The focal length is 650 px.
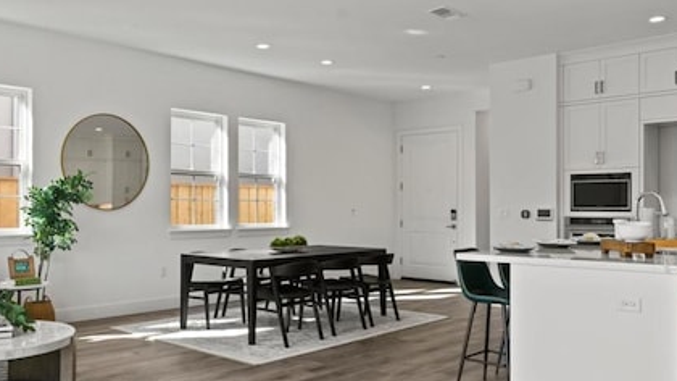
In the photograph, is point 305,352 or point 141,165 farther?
point 141,165

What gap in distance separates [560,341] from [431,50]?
4.11 metres

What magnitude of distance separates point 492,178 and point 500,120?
2.11 ft

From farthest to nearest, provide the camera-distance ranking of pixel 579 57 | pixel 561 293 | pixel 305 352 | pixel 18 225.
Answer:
pixel 579 57 → pixel 18 225 → pixel 305 352 → pixel 561 293

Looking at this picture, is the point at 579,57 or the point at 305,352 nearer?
the point at 305,352

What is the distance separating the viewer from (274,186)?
27.6ft

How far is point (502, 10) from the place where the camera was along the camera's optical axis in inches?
217

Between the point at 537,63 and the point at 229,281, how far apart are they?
3.99 m

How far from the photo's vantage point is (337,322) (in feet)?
20.5

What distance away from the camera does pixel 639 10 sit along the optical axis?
5568mm

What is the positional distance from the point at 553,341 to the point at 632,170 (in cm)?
376

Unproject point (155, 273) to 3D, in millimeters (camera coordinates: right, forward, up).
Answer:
(-1962, 6820, -890)

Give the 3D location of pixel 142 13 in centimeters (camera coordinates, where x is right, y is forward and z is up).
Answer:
(-165, 540, 149)

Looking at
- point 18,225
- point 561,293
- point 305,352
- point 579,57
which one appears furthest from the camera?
point 579,57

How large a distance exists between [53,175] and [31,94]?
0.77 meters

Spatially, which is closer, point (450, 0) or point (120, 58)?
point (450, 0)

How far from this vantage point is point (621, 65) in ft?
22.0

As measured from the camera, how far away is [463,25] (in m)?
5.91

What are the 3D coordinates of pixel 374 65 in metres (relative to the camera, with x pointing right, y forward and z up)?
(0.40, 7.49, 1.42)

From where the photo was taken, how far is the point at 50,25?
5717 mm

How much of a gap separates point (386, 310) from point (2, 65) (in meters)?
4.36

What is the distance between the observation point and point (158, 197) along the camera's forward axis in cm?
690

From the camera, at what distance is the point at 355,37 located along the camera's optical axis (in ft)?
20.6
